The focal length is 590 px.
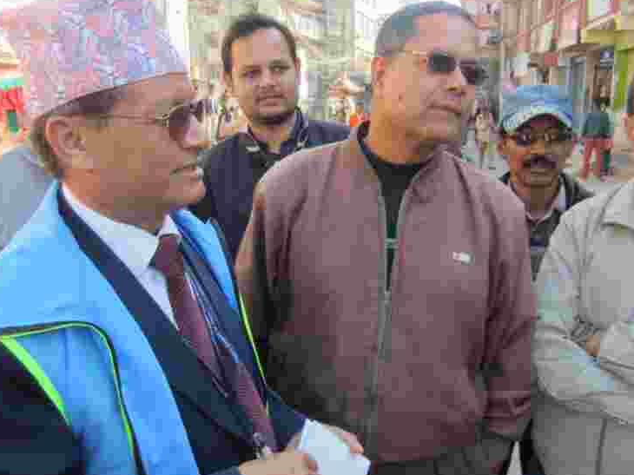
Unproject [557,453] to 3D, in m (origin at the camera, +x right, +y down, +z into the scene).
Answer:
(0.74, 0.67, 1.78)

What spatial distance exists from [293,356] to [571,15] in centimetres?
2238

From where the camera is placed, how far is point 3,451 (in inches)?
39.3

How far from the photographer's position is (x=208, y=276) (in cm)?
154

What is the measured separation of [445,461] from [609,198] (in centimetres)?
97

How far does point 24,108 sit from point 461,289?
1.25 metres

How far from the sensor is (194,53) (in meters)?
21.0

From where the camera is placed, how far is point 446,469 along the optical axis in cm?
182

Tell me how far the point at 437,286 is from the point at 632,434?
69 cm

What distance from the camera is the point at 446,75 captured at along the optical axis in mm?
1837

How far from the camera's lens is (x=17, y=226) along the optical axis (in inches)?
95.9

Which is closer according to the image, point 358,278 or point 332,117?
point 358,278

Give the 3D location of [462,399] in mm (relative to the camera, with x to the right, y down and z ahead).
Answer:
(446, 498, 1785)

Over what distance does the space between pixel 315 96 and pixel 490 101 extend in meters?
19.8

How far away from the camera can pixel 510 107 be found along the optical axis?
2.40m

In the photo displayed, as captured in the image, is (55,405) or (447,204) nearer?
(55,405)

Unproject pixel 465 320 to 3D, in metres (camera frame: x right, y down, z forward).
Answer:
(0.46, 0.26, 1.80)

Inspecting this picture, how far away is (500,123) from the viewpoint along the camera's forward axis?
8.05ft

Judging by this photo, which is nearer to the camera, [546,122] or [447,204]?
[447,204]

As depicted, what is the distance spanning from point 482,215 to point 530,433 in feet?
2.54

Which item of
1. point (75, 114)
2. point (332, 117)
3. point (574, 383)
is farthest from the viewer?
point (332, 117)

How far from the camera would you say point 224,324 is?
4.82ft

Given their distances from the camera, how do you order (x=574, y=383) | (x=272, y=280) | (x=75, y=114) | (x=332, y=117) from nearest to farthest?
(x=75, y=114) < (x=574, y=383) < (x=272, y=280) < (x=332, y=117)
